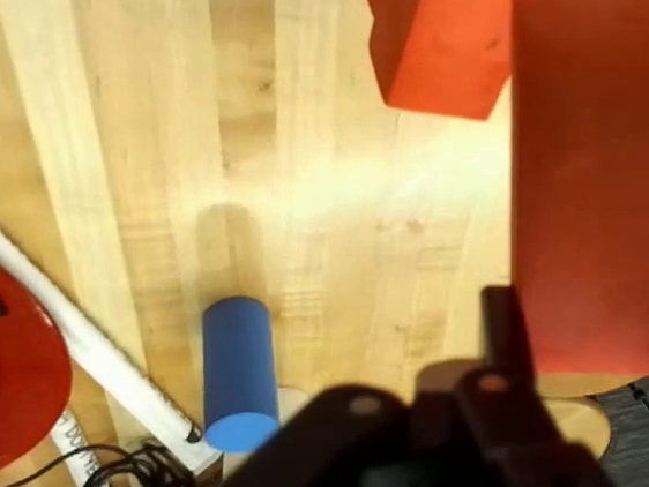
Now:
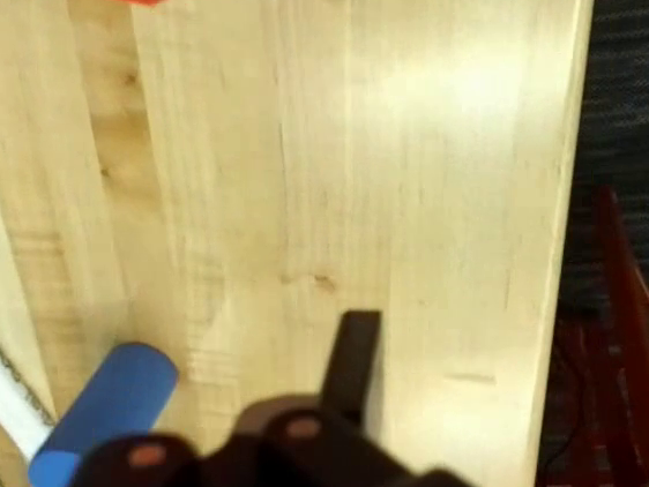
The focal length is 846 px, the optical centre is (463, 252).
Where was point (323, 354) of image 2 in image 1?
[403, 278]
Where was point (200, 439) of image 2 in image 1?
[281, 359]
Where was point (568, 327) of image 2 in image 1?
hidden
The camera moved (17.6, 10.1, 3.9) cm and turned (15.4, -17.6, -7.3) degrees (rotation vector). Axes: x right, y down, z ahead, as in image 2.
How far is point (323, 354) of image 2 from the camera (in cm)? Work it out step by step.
Same point in image 1: (403, 278)
Lens distortion: small
With the camera's turn undone = (403, 278) rotated by (-15.4, 17.6, 7.3) degrees = (652, 527)
Shift in x = 652 - 323 = 329 px
Pixels from centre = 652 - 463 = 189 px
Depth = (focal length * move right - pixels from centre * move ahead) / shift = (846 * 17.6 - 189 * 3.9) / 329 = (14889.6 - 737.1) / 329 = 14152.5 / 329 = 43.0 cm
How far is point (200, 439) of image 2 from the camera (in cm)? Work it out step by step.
Same point in image 1: (281, 359)
Lens distortion: small
With the camera's turn undone = (281, 359) rotated by (-15.4, 17.6, 7.3) degrees = (513, 591)
Shift in x = 513 - 200 = 313 px
Pixels from centre = 513 - 463 = 50 px
Depth = (focal length * move right - pixels from centre * move ahead) / shift = (846 * 17.6 - 50 * 3.9) / 313 = (14889.6 - 195) / 313 = 14694.6 / 313 = 46.9 cm
